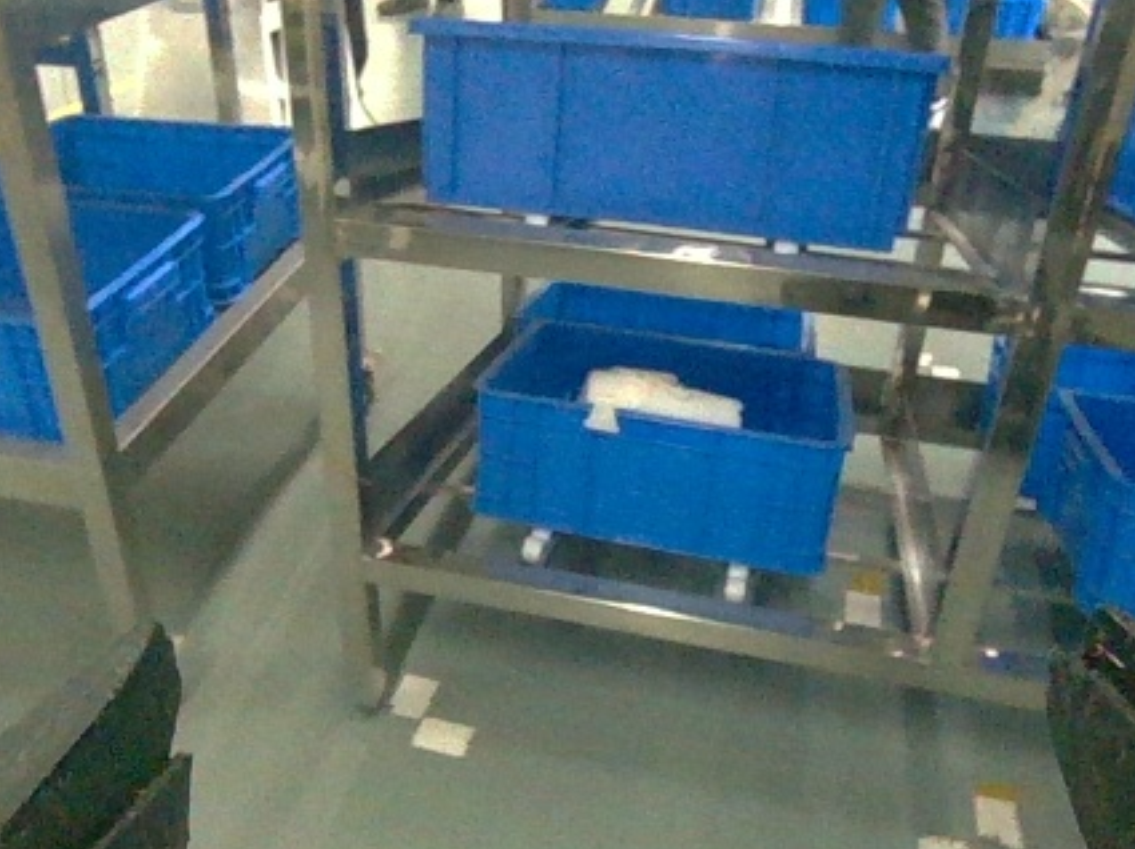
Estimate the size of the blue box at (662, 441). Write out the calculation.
Actual size ≈ 40.5 cm
Edges: (481, 409), (838, 472)
Apparent size = √((838 - 481)² + (472 - 409)²) = 363 px
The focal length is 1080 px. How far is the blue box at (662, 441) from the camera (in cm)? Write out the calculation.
Depth = focal length × actual size / apparent size = 1080 × 40.5 / 363 = 120.5 cm
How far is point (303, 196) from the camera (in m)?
1.02
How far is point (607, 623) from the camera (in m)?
1.21
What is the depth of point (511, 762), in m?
1.33
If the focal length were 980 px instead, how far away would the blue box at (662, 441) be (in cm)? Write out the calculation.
Depth = focal length × actual size / apparent size = 980 × 40.5 / 363 = 109.3 cm
